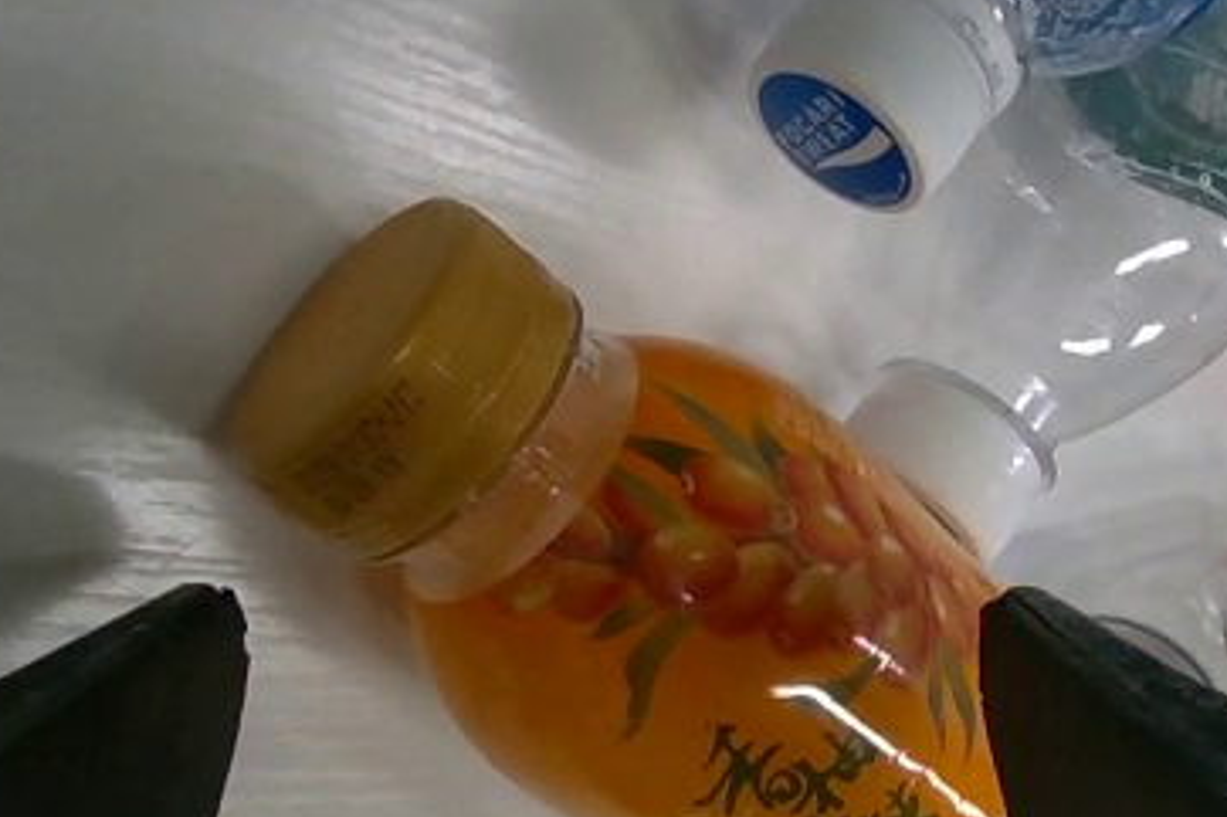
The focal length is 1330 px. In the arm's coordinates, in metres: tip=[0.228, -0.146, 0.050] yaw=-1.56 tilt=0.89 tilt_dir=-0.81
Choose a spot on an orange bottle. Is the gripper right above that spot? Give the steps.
Orange bottle: pixel (706, 666)
Going straight down, the gripper lands at: (611, 611)
Gap right in the image ≈ 0.005 m
Gap up in the image ≈ -0.005 m
Image right, in the arm's axes = (cos(yaw), sin(yaw)) = (cos(-1.56), sin(-1.56)) = (0.011, -1.000)
Image up, in the arm's axes = (-sin(yaw), cos(yaw)) = (1.000, 0.011)
Move = gap right * image right + gap up * image up = 0.005 * (0.011, -1.000) + (-0.005) * (1.000, 0.011) = (-0.005, -0.005) m
Target = tip + move = (0.228, -0.146) + (-0.005, -0.005) = (0.223, -0.151) m
Length of the move = sqrt((-0.005)^2 + (-0.005)^2) = 0.007 m
Lined up (within 0.02 m)? 0.007 < 0.02, so yes
